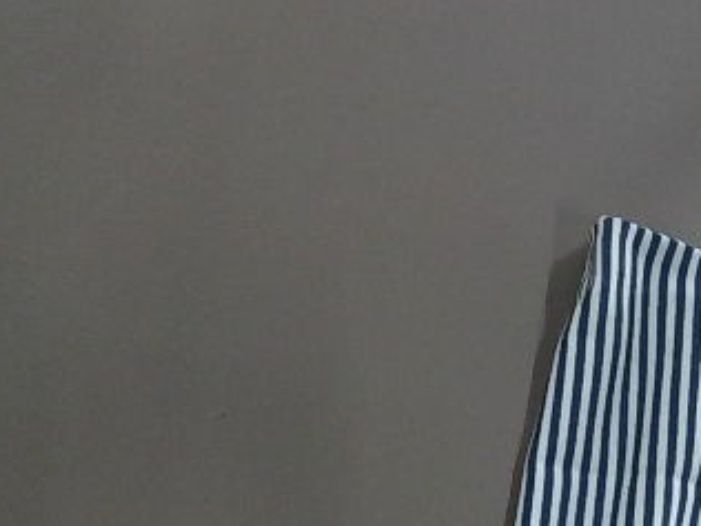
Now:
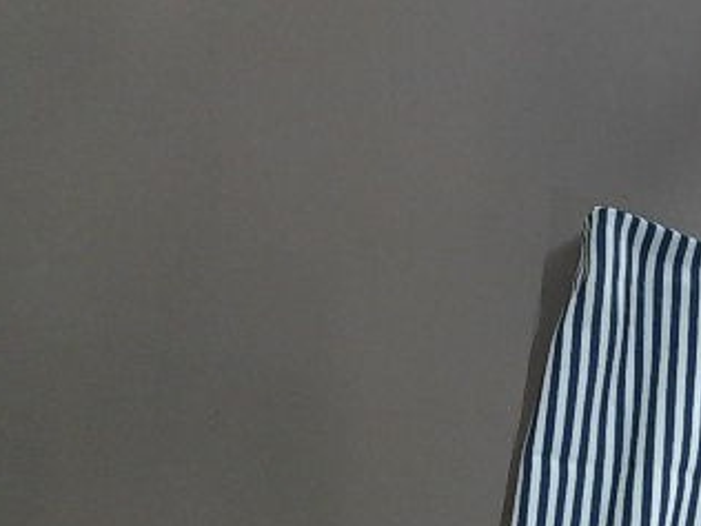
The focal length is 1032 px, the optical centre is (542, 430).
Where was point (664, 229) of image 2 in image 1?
[669, 239]
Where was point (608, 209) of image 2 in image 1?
[614, 219]
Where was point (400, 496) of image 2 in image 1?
[404, 500]
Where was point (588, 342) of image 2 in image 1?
[593, 350]
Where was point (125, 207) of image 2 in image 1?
[135, 211]
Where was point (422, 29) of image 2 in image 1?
[432, 40]
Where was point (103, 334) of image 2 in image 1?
[111, 336]
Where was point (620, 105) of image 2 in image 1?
[626, 116]
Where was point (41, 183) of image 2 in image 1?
[52, 186]
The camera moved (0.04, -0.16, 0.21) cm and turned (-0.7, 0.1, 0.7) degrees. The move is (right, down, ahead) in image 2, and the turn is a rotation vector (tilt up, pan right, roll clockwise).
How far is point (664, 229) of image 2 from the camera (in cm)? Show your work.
Match in image 1: (669, 239)
Lens distortion: small
With the camera's turn undone = (669, 239) rotated by (0.7, -0.1, -0.7) degrees = (665, 224)
Parallax in y = 224 - 229 = -5 px, too small to triangulate
Estimated depth ~ 36.9 cm
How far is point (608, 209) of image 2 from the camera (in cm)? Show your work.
Match in image 1: (614, 219)
Lens distortion: small
With the camera's turn undone = (614, 219) rotated by (0.7, -0.1, -0.7) degrees = (610, 205)
Parallax in y = 205 - 209 = -4 px, too small to triangulate
Estimated depth ~ 36.6 cm
